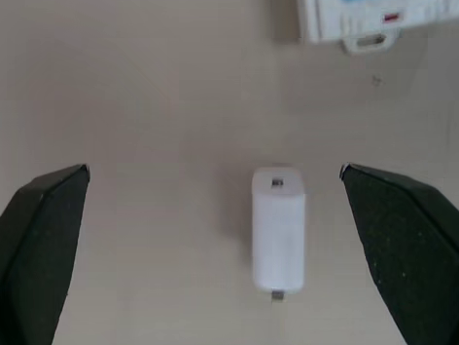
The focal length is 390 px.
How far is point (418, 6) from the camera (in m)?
0.129
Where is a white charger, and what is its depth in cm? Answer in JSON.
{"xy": [279, 196], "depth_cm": 16.4}
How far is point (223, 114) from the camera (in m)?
0.186
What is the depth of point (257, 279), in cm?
17.7
